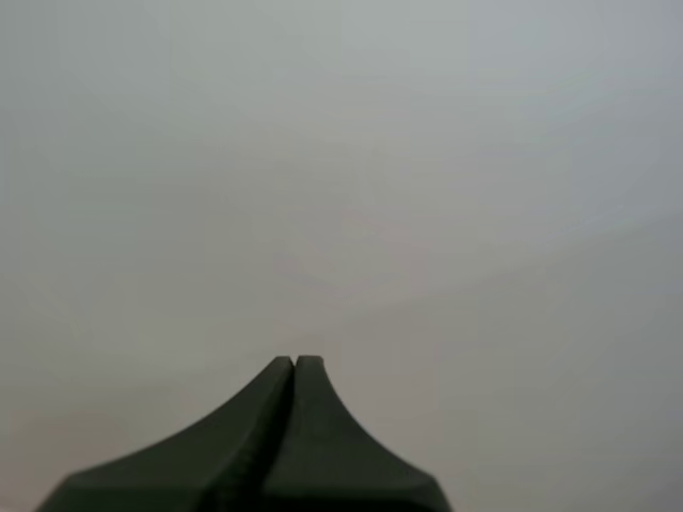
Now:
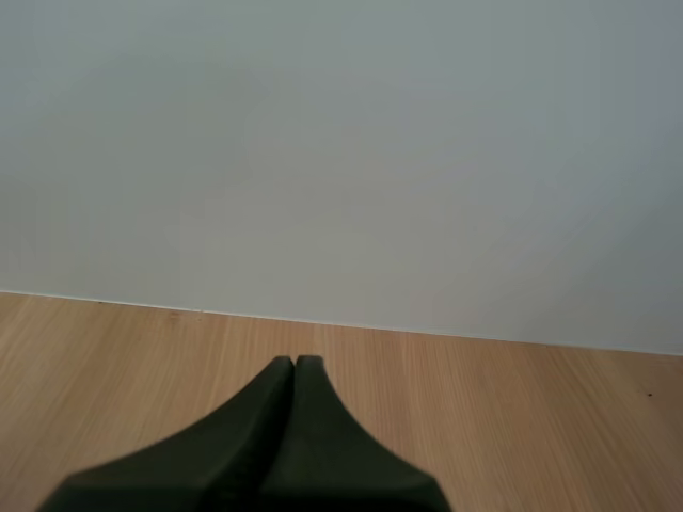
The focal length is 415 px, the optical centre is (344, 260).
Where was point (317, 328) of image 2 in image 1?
out of view
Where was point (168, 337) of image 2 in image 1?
out of view
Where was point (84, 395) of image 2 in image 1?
out of view
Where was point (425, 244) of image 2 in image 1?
out of view
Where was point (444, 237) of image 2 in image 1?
out of view
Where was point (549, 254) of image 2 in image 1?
out of view
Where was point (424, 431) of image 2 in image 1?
out of view
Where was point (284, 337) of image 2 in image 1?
out of view
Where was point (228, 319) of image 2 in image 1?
out of view
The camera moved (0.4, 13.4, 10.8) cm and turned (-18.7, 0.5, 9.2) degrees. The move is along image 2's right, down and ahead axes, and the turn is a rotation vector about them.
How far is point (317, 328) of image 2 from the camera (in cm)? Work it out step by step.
Match in image 1: out of view, so can't triangulate
Depth by eye: about 40.1 cm
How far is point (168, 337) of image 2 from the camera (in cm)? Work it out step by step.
Match in image 1: out of view, so can't triangulate
Depth by eye: about 36.7 cm
